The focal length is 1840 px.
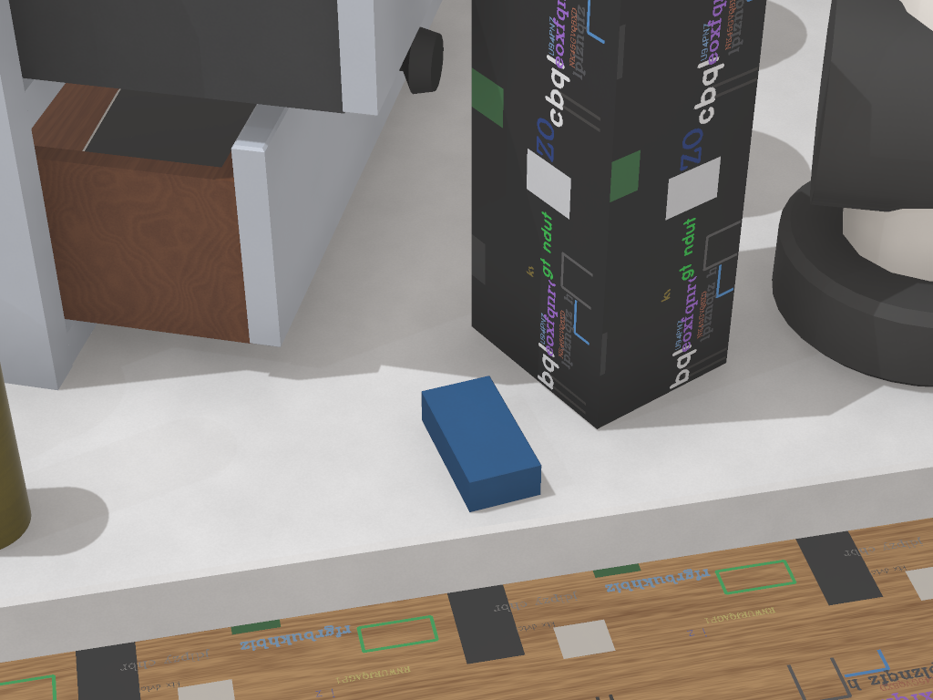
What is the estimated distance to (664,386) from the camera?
2.249ft

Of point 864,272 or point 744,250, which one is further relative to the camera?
point 744,250

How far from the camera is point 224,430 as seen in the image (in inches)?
26.53

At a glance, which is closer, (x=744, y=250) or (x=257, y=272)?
(x=257, y=272)

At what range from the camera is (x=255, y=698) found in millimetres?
1392

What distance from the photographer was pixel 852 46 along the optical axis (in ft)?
2.095

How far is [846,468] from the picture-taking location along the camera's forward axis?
65.7 centimetres

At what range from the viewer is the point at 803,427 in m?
0.675

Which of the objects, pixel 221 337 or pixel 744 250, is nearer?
pixel 221 337

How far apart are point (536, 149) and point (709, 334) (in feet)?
0.347

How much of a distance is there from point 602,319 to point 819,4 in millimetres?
356

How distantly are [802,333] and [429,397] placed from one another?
0.495 feet

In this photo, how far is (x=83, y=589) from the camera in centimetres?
61.2

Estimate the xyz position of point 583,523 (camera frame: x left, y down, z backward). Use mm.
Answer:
(-41, 61, -641)

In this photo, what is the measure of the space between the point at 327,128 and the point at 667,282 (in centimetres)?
15.2

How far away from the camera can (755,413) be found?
681mm

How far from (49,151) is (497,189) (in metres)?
0.162

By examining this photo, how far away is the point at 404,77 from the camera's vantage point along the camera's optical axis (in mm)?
835

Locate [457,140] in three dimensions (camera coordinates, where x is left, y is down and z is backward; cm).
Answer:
(0.4, -9.4, -82.9)

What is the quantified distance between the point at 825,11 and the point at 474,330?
0.314m

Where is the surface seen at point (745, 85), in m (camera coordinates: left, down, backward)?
(-0.095, -0.090, -0.623)
